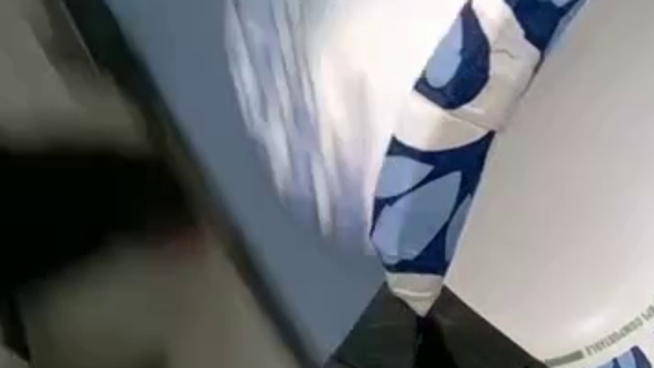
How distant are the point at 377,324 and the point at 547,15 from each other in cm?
4.9

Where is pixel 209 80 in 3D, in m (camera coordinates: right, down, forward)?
(-0.074, -0.065, 0.386)

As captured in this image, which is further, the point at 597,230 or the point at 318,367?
the point at 318,367

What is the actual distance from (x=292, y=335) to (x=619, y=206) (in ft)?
0.772

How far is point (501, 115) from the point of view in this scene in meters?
0.085

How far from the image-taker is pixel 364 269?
1.135 feet

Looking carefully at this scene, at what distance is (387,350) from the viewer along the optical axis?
0.076 m

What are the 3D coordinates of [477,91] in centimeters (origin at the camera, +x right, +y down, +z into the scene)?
(2.1, -1.3, 8.3)

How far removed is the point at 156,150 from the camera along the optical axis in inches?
15.66

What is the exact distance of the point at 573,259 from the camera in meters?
0.168

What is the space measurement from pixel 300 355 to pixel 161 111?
0.180 meters

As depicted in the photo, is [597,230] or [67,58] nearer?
[597,230]

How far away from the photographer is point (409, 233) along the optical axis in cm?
9.2

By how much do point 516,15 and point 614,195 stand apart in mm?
112

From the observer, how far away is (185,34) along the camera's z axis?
392 millimetres

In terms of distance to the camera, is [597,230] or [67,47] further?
[67,47]

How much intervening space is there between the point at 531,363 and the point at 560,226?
4.08 inches

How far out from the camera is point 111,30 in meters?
0.410

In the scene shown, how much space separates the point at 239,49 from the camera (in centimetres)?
37.1

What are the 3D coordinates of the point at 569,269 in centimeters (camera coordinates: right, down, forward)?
(7.0, 2.4, 16.7)

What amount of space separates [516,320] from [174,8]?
31.8 centimetres
